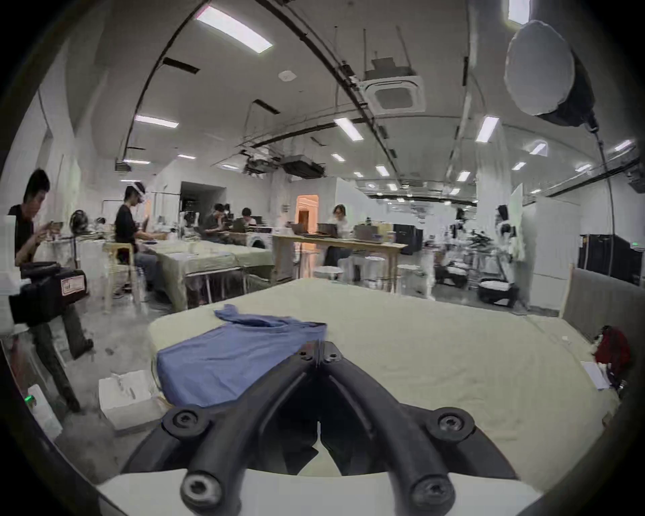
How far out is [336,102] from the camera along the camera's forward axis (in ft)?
14.427

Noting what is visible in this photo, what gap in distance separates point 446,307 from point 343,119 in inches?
166.85

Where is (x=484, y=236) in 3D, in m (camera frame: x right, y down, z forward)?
(2.397, -0.324, 2.146)

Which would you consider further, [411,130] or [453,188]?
[453,188]

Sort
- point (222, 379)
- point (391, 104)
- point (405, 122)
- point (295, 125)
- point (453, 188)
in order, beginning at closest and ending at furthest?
1. point (222, 379)
2. point (391, 104)
3. point (405, 122)
4. point (295, 125)
5. point (453, 188)

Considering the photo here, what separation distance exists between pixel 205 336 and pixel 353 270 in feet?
9.643

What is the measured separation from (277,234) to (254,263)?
728mm

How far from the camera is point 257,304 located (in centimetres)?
87.8

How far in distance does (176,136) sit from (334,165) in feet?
25.187

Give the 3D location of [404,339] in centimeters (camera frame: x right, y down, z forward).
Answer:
(30.4, 30.0, 62.3)

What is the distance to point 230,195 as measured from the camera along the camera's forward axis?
6.645 metres

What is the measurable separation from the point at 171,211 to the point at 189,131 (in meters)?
3.840

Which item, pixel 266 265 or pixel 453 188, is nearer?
pixel 266 265

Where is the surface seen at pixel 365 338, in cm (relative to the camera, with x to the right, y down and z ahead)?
(15.6, 28.8, 64.1)

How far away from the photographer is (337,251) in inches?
115.01

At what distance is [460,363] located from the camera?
44.7 cm

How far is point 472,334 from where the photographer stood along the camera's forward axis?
2.016 ft

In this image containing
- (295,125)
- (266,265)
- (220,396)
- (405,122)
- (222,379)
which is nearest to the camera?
(220,396)

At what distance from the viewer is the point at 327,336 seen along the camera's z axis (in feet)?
2.109

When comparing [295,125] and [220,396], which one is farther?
[295,125]

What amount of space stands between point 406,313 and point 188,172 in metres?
7.491

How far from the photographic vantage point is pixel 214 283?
6.736 ft

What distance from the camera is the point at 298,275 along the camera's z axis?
3.395 meters
